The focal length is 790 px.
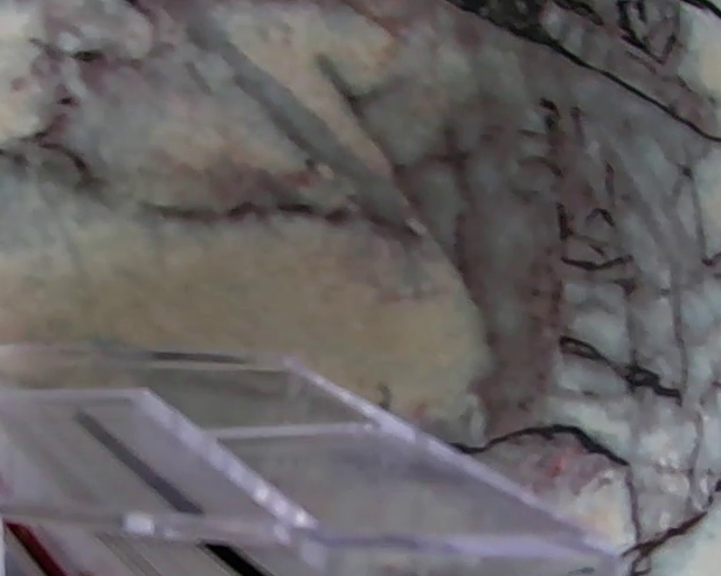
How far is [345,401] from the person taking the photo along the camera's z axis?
0.136 meters

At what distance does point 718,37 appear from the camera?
0.149 metres

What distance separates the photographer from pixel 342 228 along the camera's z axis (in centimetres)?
13.0

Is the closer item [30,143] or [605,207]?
[30,143]

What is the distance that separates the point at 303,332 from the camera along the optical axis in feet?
0.430

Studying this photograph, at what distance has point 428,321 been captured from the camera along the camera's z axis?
138 mm

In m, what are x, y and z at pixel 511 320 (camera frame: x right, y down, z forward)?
(0.028, 0.006, 0.143)

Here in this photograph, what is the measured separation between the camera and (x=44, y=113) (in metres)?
0.112

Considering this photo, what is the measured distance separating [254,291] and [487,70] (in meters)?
0.057

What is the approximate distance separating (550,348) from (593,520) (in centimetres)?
4.2

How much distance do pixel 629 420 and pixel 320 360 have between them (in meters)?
0.071

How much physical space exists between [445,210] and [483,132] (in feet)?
0.051

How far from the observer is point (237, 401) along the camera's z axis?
0.125 m

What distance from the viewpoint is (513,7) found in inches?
5.23

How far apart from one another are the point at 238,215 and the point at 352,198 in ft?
0.063

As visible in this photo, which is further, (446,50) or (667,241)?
(667,241)

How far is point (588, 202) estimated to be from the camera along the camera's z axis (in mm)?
144

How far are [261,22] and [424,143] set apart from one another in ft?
0.110

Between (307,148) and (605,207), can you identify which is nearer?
(307,148)

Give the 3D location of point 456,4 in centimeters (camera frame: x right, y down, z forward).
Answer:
(1.8, -4.9, 12.9)

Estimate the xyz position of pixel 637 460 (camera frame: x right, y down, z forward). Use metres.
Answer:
(0.062, 0.035, 0.161)
